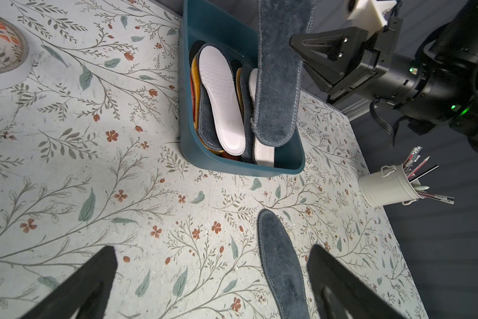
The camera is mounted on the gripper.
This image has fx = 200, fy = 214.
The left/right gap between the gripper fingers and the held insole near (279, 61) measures 9.1 cm to the right.
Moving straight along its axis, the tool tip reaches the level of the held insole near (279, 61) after 21.4 cm.
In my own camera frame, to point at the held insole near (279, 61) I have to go up.
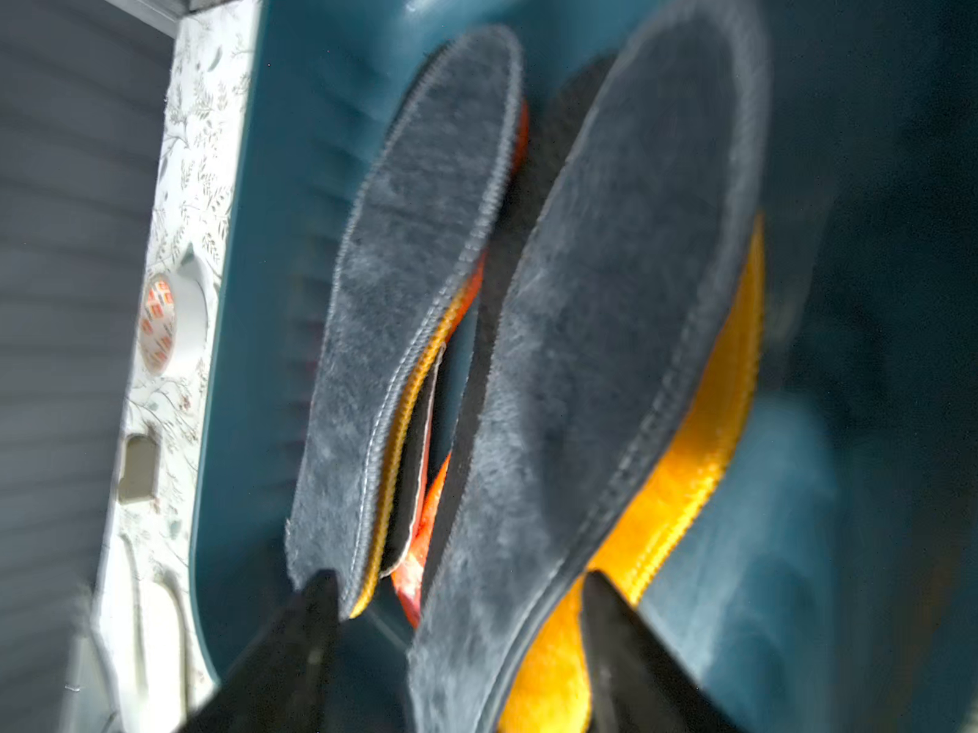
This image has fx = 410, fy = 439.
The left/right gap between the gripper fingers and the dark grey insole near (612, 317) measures 3.7 cm to the right.
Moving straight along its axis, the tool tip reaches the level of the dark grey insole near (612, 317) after 3.6 cm.
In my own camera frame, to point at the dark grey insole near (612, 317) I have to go up.
